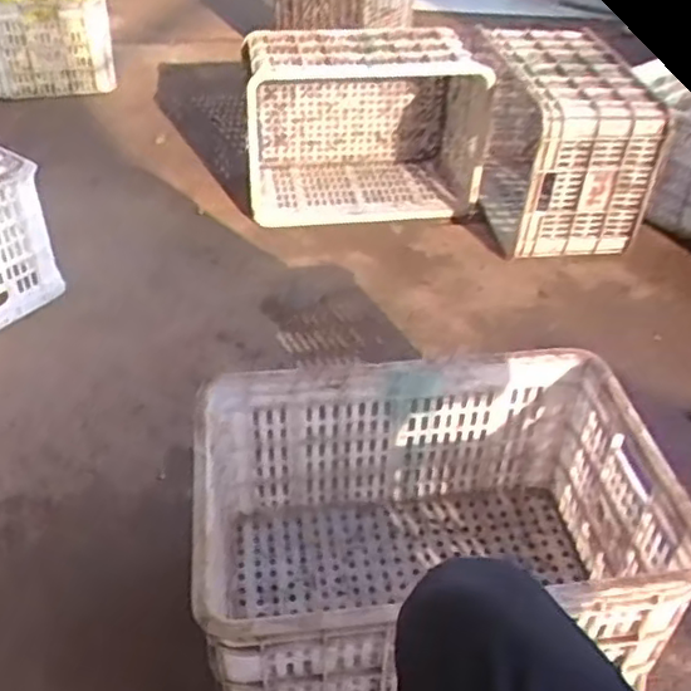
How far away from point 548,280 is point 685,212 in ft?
1.274

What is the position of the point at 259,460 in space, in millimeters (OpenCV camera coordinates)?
(-114, 153, 1031)

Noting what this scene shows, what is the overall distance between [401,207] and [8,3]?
1176 millimetres

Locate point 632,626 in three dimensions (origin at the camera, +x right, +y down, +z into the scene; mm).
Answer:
(299, 293, 809)

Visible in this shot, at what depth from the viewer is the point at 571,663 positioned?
47.9 centimetres

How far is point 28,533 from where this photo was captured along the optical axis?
1.064 m

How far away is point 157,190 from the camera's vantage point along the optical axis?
1.789 m

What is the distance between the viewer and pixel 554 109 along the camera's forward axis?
1.441 metres

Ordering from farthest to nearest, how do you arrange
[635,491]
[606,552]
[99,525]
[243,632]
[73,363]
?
[73,363], [99,525], [606,552], [635,491], [243,632]

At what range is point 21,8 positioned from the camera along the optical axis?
6.543 feet

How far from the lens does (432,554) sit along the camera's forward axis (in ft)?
3.518

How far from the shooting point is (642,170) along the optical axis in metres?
1.533

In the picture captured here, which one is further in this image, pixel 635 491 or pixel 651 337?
pixel 651 337

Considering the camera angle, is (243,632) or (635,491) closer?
(243,632)

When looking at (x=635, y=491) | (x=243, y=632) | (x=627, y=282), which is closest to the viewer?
(x=243, y=632)

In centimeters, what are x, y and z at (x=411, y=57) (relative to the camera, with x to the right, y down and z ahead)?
(13.6, -59.6, 160.3)

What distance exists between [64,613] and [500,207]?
1234mm

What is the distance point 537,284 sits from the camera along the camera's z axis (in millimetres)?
1582

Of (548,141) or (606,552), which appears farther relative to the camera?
(548,141)

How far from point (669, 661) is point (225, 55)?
202.6 cm

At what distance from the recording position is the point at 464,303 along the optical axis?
5.012 ft

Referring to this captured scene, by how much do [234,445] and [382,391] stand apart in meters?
0.208

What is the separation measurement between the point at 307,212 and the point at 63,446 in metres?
0.806
